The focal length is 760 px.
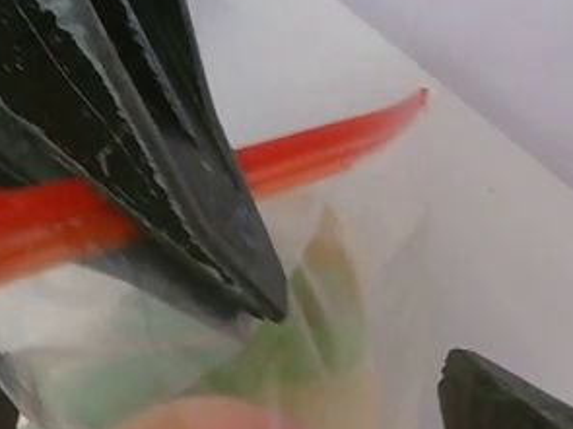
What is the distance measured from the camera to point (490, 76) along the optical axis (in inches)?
25.47

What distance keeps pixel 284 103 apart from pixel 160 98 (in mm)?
459

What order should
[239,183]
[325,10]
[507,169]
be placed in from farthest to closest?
[325,10] > [507,169] > [239,183]

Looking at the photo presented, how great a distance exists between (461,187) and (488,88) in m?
0.123

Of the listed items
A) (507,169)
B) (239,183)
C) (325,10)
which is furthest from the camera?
(325,10)

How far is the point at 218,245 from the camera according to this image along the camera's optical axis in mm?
130

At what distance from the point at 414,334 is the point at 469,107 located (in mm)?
260

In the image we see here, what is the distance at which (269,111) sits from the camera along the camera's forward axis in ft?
1.888

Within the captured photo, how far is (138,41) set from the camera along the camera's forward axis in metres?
0.129

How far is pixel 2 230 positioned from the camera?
0.357 feet

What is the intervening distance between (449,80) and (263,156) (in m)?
0.545

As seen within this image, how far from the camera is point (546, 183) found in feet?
1.975

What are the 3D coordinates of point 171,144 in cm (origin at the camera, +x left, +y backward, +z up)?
(2.0, -13.3, 1.2)

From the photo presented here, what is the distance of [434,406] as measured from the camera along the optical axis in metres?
0.423

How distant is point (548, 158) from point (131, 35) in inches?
21.79

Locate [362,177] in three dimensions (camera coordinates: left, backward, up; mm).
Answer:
(-53, -549, 25)

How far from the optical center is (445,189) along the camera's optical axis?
56.4cm

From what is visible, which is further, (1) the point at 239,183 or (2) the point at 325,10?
(2) the point at 325,10

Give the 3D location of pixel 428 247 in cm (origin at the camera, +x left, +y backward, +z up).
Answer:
(-9.4, -51.5, -2.3)

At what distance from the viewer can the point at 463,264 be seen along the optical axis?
51.2 cm

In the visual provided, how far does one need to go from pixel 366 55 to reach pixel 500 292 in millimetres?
259
